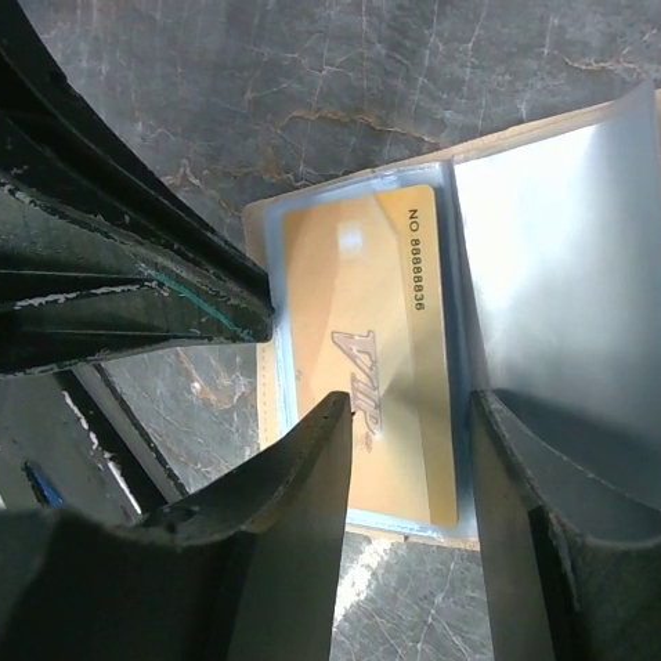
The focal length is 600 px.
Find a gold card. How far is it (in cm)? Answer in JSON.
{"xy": [362, 262], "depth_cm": 16.1}
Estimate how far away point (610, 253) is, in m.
0.128
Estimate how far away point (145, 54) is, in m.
0.225
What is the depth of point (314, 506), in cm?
8.8
